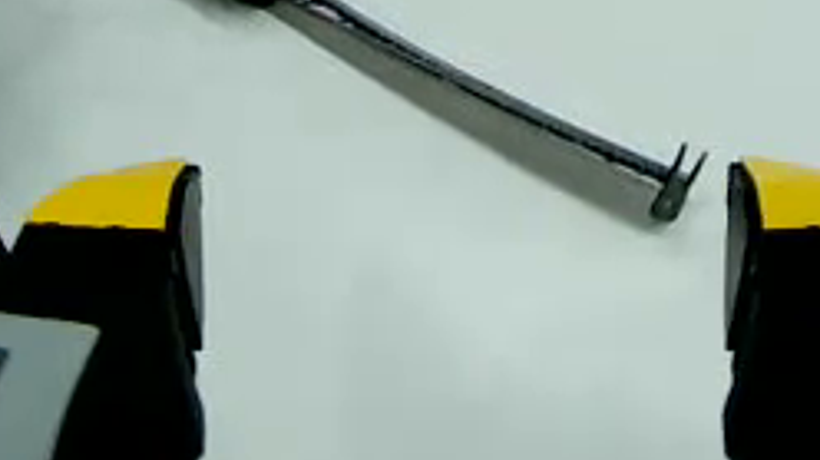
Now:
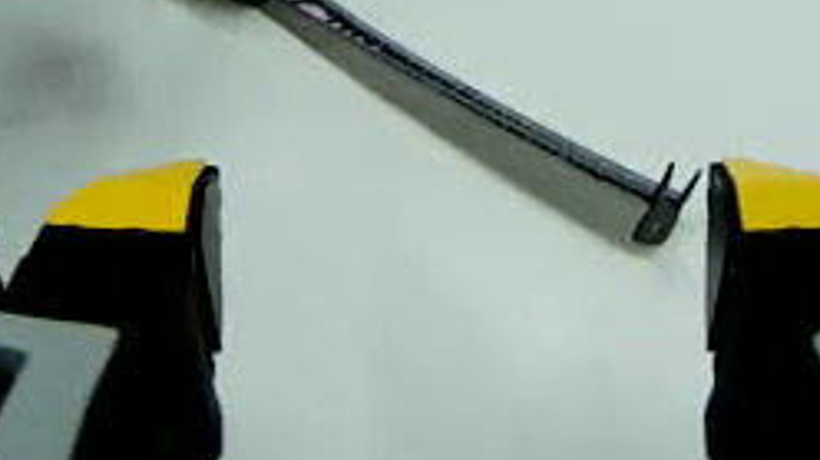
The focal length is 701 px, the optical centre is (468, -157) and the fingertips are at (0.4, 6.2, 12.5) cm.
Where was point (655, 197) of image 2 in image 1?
[668, 177]
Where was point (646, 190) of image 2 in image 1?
[659, 171]
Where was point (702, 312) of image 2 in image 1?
[721, 307]
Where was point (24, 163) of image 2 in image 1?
[26, 158]
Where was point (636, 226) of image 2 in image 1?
[650, 205]
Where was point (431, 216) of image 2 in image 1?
[451, 202]
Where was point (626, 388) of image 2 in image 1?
[634, 373]
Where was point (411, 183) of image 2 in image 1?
[429, 172]
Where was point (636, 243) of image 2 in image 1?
[650, 221]
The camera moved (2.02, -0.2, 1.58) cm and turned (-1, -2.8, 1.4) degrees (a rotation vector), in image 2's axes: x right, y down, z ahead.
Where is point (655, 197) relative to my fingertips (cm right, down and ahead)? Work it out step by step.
Same point in image 1: (668, 177)
Lens distortion: significant, but it mostly cancels in the depth
Corrected for the turn = (668, 177) rotated by (1, 2.8, -1.4) degrees = (712, 162)
Disparity in x = 712 − 655 = 57 px
Pixels from centre = 712 − 468 = 244 px
Depth = (focal length × move right − pixels from centre × move ahead) ÷ disparity = (701 × 2.02 − 244 × 1.58) ÷ 57 = (1416.02 − 385.52) ÷ 57 = 1030.5 ÷ 57 = 18.1 cm
Right of the camera ≈ 5.5 cm
Down from the camera ≈ 10.3 cm
Offset = (right, down, depth) − fingertips = (5.5, 10.3, 18.1) − (0.4, 6.2, 12.5) = (5.1, 4.1, 5.6) cm
Would closing now pinch that exact spot? no
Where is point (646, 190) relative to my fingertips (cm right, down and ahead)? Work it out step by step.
Same point in image 1: (659, 171)
Lens distortion: significant, but it mostly cancels in the depth
Corrected for the turn = (659, 171) rotated by (1, 2.8, -1.4) degrees = (703, 156)
Disparity in x = 703 − 646 = 57 px
Pixels from centre = 703 − 468 = 235 px
Depth = (focal length × move right − pixels from centre × move ahead) ÷ disparity = (701 × 2.02 − 235 × 1.58) ÷ 57 = (1416.02 − 371.3) ÷ 57 = 1044.72 ÷ 57 = 18.3 cm
Right of the camera ≈ 5.2 cm
Down from the camera ≈ 10.1 cm
Offset = (right, down, depth) − fingertips = (5.2, 10.1, 18.3) − (0.4, 6.2, 12.5) = (4.8, 3.9, 5.8) cm
Would closing now pinch that exact spot? no
